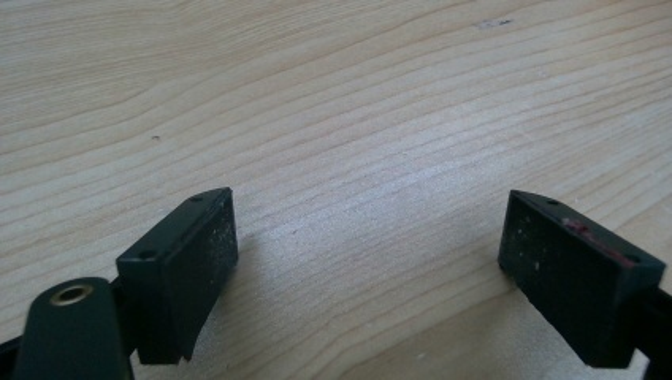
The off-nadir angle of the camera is 27 degrees.
